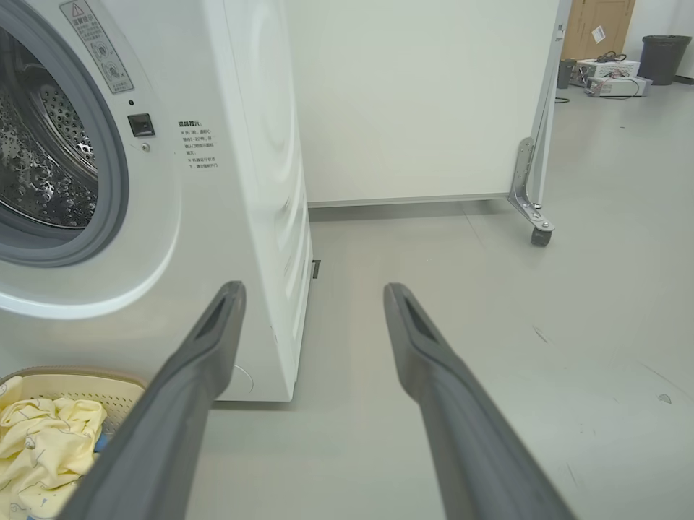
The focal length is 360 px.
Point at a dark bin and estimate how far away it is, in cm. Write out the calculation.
Pixel: (665, 48)
Edges: (641, 57), (680, 61)
Size in the image = sqrt((680 - 641)^2 + (61 - 57)^2) = 39 px
Physical size ≈ 22.0 cm
Depth = focal length * physical size / size in the image = 360 * 22.0 / 39 = 203.1 cm
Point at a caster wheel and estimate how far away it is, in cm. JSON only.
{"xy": [540, 235], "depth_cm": 80.2}
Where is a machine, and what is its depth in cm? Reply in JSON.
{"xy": [77, 258], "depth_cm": 41.0}
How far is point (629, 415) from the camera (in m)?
0.466
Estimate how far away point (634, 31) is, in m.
2.127
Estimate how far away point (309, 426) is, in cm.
51.3
